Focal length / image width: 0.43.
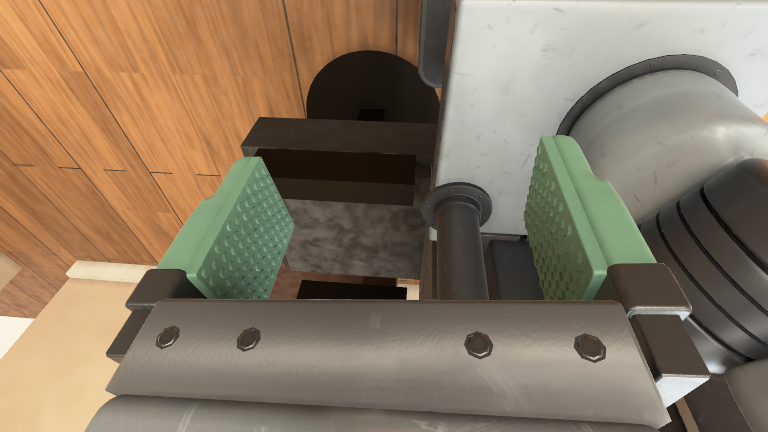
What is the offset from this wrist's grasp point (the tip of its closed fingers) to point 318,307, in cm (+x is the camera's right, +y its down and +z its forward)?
(-1.8, 2.9, -6.1)

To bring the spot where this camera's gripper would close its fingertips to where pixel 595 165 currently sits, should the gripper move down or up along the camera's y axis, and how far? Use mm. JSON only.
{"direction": "up", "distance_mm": 34}

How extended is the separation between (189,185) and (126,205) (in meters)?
0.510

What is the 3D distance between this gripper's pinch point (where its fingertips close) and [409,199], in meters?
0.598

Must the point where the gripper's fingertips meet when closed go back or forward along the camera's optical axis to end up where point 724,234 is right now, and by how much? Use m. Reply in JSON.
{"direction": "forward", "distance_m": 0.074}

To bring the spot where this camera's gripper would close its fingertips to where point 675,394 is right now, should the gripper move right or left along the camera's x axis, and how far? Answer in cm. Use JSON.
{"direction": "right", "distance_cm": 4.9}

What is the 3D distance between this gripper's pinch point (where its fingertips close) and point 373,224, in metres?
0.844

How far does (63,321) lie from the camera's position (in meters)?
2.267

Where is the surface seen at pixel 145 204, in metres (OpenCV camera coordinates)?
(-1.396, -0.067, 2.022)

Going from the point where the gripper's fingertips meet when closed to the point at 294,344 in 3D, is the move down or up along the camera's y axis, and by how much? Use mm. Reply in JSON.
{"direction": "down", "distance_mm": 35}

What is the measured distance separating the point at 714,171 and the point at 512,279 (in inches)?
9.31

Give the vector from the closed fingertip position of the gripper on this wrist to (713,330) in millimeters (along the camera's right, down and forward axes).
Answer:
(198, 81, 82)

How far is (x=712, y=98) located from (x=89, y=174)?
246.8 centimetres

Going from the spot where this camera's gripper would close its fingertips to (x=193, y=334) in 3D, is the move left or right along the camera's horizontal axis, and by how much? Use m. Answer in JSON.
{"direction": "left", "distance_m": 0.044}

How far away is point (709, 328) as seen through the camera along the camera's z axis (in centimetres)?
21.4

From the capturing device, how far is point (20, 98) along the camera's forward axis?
156.8 centimetres

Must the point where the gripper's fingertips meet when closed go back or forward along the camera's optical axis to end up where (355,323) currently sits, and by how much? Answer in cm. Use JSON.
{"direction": "back", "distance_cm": 6.5}

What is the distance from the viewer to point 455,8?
0.992 feet

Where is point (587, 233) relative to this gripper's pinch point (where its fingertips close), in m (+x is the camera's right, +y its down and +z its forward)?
(0.043, 0.015, -0.050)

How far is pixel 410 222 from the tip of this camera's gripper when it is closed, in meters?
0.826
